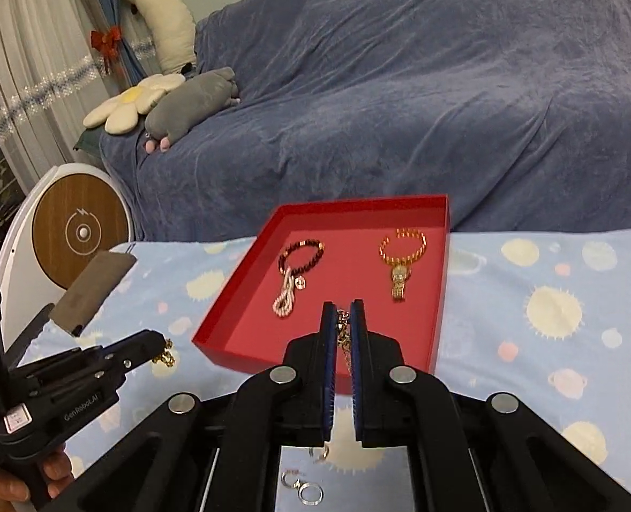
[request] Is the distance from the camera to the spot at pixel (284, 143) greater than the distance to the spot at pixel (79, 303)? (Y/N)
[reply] Y
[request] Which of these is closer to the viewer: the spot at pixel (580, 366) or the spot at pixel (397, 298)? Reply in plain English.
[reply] It's the spot at pixel (580, 366).
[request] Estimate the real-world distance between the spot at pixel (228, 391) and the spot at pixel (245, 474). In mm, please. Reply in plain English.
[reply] Around 299 mm, point to point.
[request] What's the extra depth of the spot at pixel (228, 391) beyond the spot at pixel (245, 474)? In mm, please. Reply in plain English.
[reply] The spot at pixel (228, 391) is farther by 269 mm.
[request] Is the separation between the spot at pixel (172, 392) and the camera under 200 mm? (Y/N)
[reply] N
